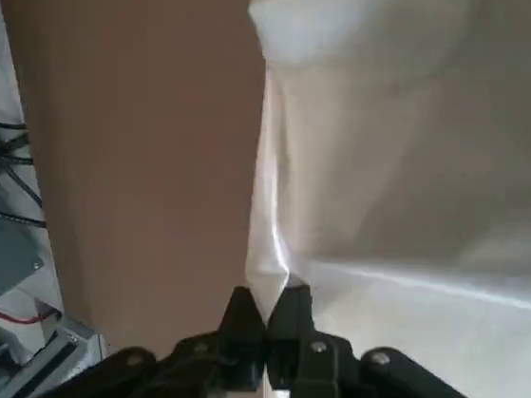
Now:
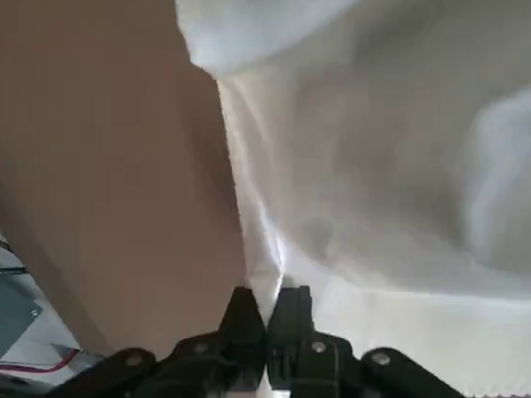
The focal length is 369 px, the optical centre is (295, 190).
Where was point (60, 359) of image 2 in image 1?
[35, 314]
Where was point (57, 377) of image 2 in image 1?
[25, 331]
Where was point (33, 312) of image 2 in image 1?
[35, 265]
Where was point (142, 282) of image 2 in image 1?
[150, 268]
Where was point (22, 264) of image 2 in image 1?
[43, 219]
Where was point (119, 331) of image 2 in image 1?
[107, 304]
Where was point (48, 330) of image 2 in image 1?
[39, 283]
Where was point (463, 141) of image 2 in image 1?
[474, 233]
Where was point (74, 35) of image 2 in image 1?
[180, 54]
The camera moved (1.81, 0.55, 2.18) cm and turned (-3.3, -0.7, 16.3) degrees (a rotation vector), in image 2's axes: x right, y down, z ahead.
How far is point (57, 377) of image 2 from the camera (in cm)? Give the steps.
In image 1: (25, 331)
Lens distortion: small
Corrected for the turn = (25, 331) rotated by (3.3, 0.7, -16.3) degrees = (84, 373)
Disparity in x = 84 − 57 = 27 px
Pixels from centre = 84 − 295 = -211 px
Depth = (focal length × move right − pixels from centre × move ahead) / disparity = (369 × 1.81 − (-211) × 2.18) / 27 = (667.89 − (-459.98)) / 27 = 1127.87 / 27 = 41.8 cm
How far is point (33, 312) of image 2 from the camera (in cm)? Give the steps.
In image 1: (35, 265)
Lens distortion: small
Corrected for the turn = (35, 265) rotated by (3.3, 0.7, -16.3) degrees = (73, 310)
Disparity in x = 73 − 33 = 40 px
Pixels from centre = 73 − 295 = -222 px
Depth = (focal length × move right − pixels from centre × move ahead) / disparity = (369 × 1.81 − (-222) × 2.18) / 40 = (667.89 − (-483.96)) / 40 = 1151.85 / 40 = 28.8 cm
